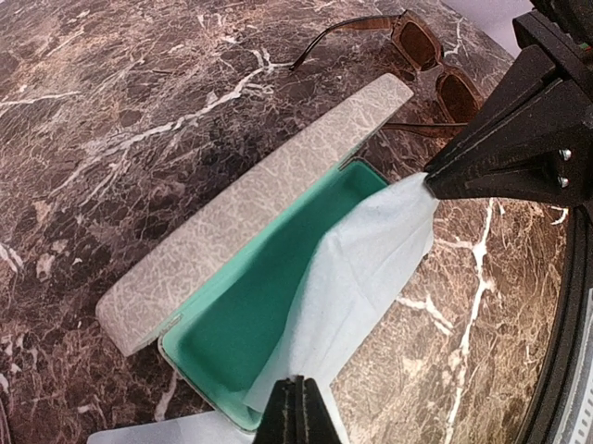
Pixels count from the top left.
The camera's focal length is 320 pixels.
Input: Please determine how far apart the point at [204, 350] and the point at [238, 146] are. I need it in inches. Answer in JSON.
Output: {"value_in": 4.9}
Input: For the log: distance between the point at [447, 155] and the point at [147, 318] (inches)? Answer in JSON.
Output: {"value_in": 5.0}
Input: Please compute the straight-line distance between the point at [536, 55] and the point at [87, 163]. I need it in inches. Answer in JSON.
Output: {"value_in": 9.6}
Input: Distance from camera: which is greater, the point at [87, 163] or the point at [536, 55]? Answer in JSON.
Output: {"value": "point at [87, 163]"}
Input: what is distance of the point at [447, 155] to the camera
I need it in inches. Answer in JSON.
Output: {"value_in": 4.9}
